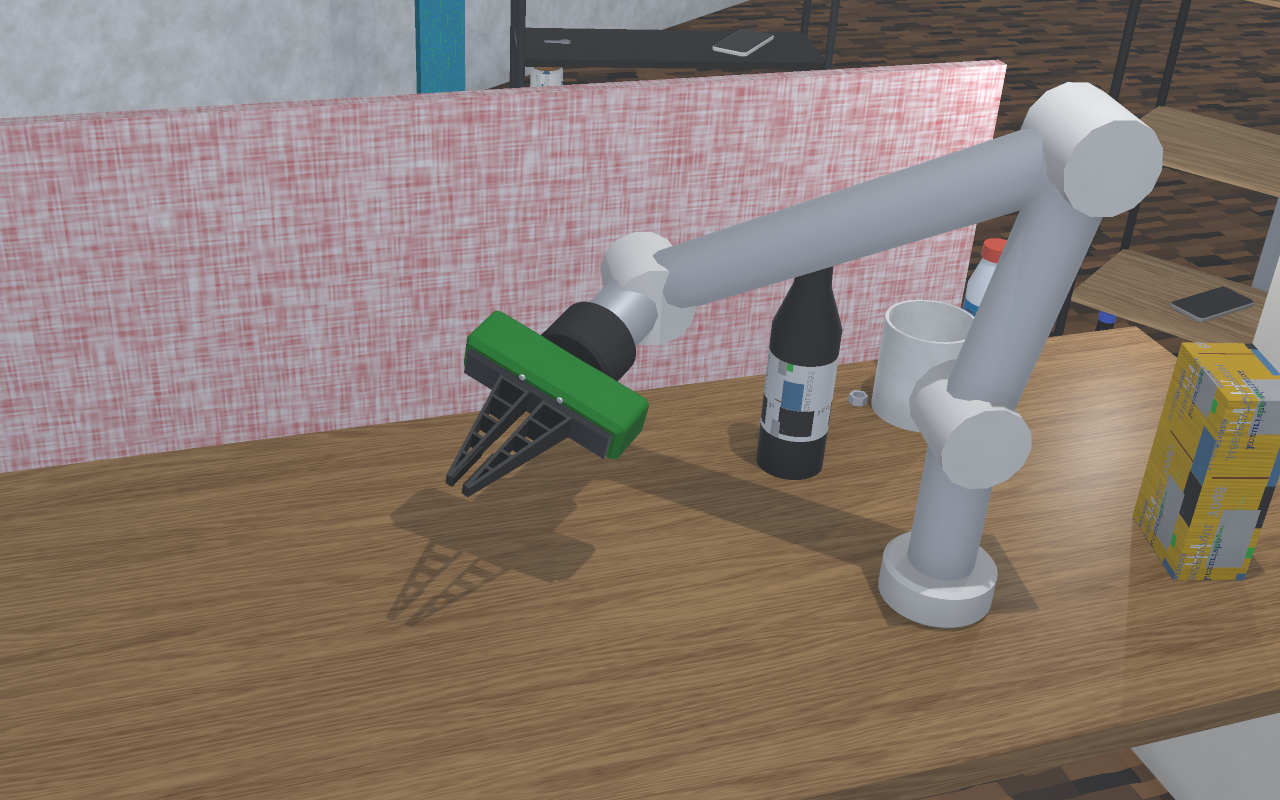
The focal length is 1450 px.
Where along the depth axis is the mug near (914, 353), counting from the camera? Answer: Approximately 4.3 feet.
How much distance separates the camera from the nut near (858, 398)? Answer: Its depth is about 4.6 feet.
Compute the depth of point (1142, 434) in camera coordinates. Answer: The depth is 4.5 feet.
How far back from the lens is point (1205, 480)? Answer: It's 3.7 feet away.
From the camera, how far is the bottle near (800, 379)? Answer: Somewhere near 4.0 feet.
